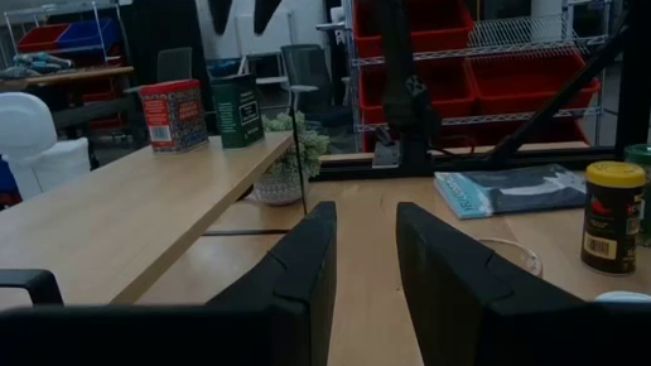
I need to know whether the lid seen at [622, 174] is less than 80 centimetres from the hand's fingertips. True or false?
true
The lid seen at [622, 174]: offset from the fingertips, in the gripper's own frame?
right by 26.2 centimetres, down by 9.6 centimetres, forward by 25.9 centimetres
